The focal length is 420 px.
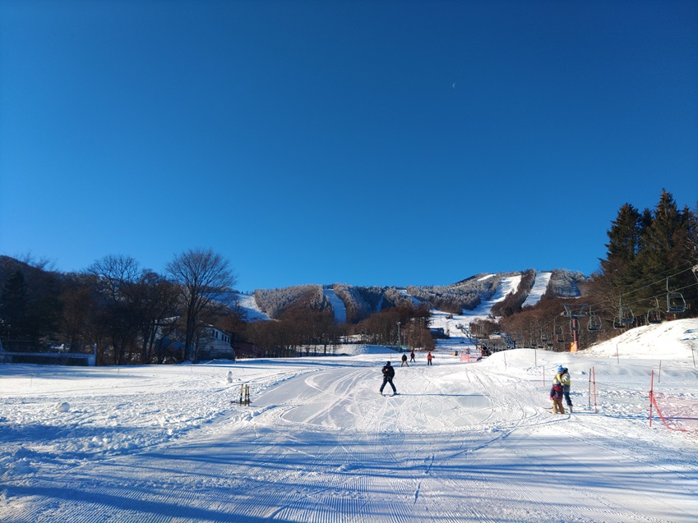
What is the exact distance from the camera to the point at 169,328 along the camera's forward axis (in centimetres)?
5769

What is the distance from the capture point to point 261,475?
718cm

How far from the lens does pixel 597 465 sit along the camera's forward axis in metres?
8.19

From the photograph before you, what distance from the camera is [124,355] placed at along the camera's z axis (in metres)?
57.5

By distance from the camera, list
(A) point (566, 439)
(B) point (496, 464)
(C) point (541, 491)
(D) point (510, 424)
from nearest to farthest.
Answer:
(C) point (541, 491) → (B) point (496, 464) → (A) point (566, 439) → (D) point (510, 424)

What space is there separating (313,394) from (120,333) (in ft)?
142

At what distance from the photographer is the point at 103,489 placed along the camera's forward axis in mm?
6266

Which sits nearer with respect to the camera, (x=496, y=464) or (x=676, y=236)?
(x=496, y=464)

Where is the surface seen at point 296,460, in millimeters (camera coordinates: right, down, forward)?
(-1045, 3952, 8250)

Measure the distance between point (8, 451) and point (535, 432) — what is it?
1235cm

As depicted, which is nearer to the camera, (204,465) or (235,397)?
(204,465)

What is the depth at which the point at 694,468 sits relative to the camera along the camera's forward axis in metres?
8.15

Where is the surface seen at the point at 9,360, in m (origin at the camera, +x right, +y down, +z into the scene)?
(-33.29, 9.75, 40.72)

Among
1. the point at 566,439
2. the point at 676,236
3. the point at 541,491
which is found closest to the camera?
the point at 541,491

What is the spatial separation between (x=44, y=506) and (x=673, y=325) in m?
51.8

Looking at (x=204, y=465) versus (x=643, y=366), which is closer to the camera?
(x=204, y=465)

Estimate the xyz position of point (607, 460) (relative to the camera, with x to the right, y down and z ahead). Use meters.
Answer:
(5.37, 4.14, 8.64)

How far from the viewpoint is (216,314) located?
2295 inches

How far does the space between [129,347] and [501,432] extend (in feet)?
189

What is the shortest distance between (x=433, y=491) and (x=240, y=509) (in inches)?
116

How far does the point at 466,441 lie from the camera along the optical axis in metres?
10.3

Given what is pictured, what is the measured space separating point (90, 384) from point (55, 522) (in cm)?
2197

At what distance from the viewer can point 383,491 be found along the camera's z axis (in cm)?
651
